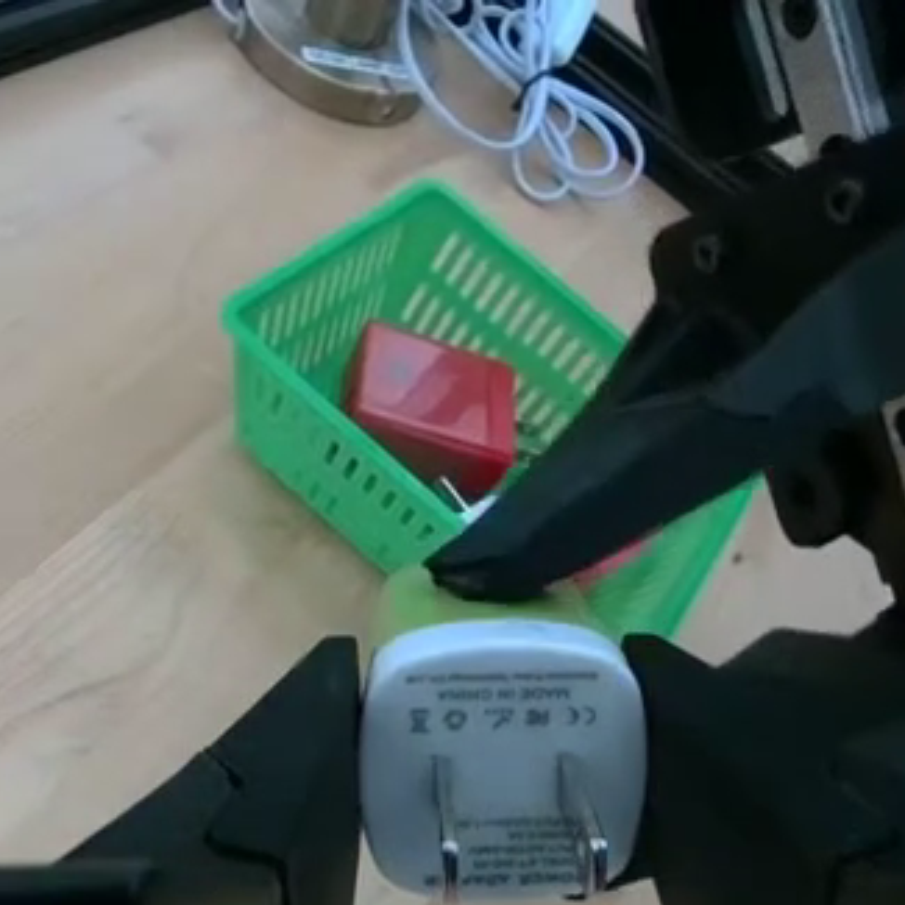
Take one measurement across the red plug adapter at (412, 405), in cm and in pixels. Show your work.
True span ≈ 5.7 cm
Opposite edges: (347, 384), (513, 439)
Apparent span = √((513 - 347)² + (439 - 384)²) = 175 px
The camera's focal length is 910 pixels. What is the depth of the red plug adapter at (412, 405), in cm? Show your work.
Distance = focal length × true span / apparent span = 910 × 5.7 / 175 = 29.6 cm
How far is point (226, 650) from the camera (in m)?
0.257
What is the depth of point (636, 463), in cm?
10.5
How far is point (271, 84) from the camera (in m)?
0.398
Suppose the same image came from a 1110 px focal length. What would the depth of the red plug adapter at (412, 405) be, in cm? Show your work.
Distance = focal length × true span / apparent span = 1110 × 5.7 / 175 = 36.2 cm
